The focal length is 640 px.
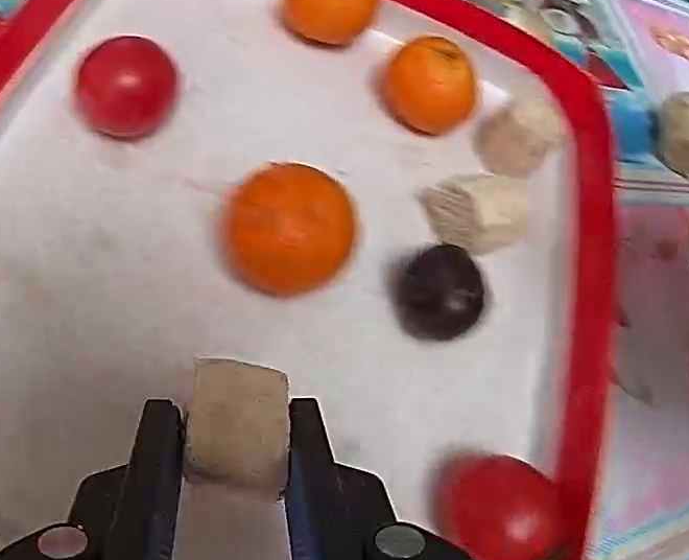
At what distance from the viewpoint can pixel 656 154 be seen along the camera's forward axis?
0.289 metres

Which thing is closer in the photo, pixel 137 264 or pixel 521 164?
pixel 137 264

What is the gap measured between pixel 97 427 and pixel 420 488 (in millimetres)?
89

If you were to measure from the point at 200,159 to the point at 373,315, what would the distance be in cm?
7.2

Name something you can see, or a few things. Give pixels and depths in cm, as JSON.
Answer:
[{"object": "dark plum", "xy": [435, 290], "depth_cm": 18.0}, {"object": "pale fruit chunk", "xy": [236, 422], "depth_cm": 10.9}]

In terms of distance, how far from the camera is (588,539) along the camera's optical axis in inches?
6.07

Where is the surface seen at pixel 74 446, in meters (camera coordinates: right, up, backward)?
(-0.066, -0.043, -0.147)

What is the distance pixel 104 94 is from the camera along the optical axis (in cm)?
17.0

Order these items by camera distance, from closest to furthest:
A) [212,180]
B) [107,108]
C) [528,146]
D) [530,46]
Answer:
1. [107,108]
2. [212,180]
3. [528,146]
4. [530,46]

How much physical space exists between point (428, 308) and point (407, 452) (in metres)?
0.041

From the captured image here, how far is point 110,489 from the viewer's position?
92 millimetres

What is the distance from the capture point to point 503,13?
294 millimetres

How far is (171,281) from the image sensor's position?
0.175 metres

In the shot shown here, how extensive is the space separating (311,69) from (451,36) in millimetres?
64

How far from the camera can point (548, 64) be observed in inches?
9.69

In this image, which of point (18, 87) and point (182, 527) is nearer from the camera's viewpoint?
point (182, 527)

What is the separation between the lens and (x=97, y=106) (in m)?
0.171

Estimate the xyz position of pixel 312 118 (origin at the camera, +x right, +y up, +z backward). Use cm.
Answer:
(-1.0, 5.5, -21.8)
